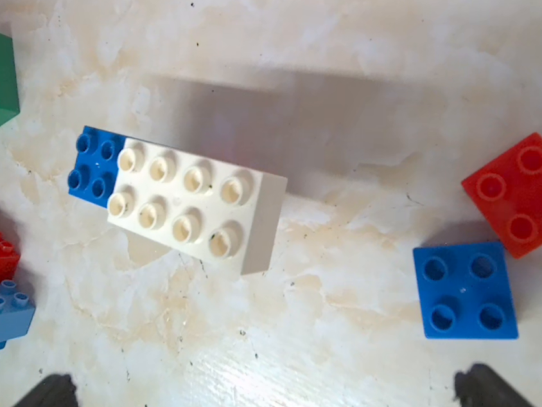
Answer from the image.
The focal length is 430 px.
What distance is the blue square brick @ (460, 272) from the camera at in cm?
Approx. 16.5cm
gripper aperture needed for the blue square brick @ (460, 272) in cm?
Approx. 3.2cm
